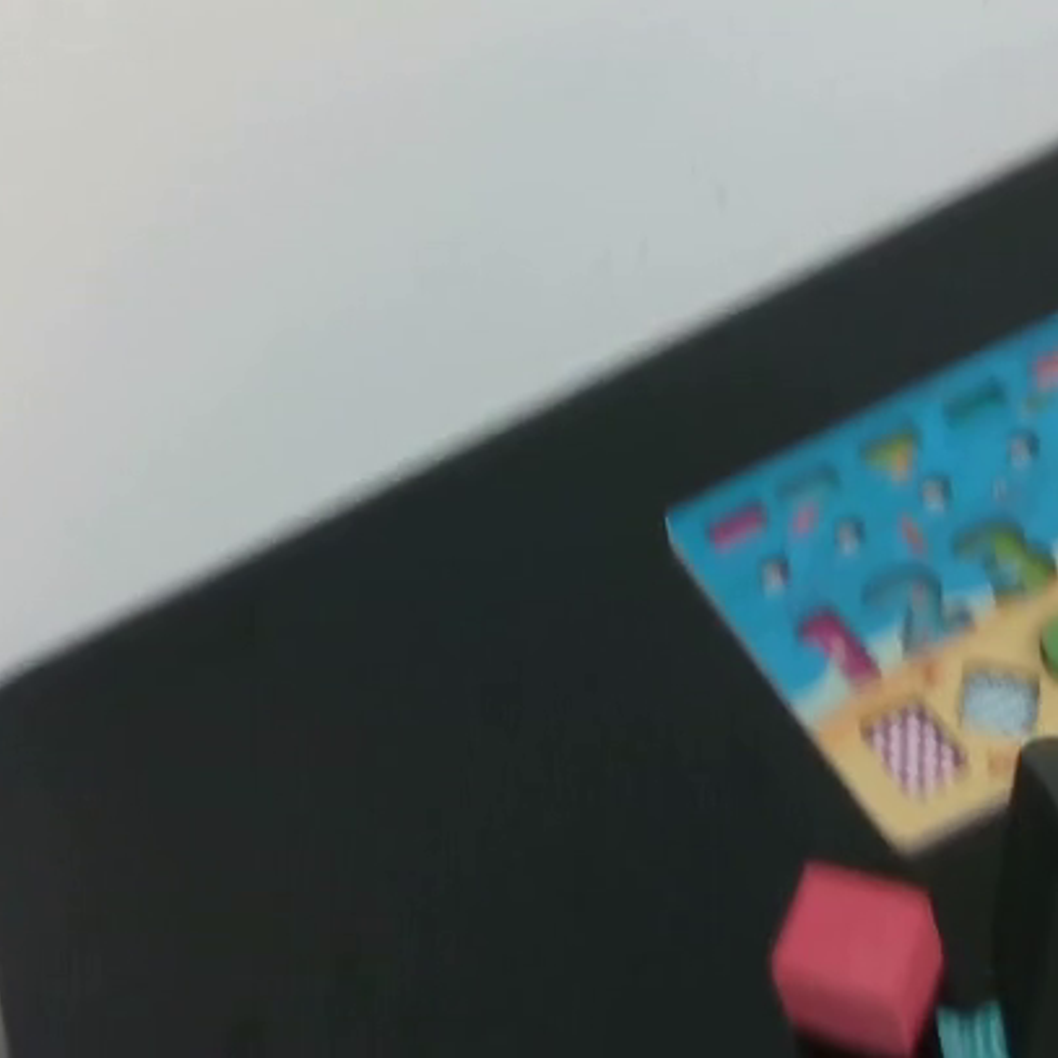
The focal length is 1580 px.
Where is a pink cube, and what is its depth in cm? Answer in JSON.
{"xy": [856, 955], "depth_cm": 44.8}
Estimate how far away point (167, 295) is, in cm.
58.5
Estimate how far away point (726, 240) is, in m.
0.679
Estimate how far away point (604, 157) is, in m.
0.631
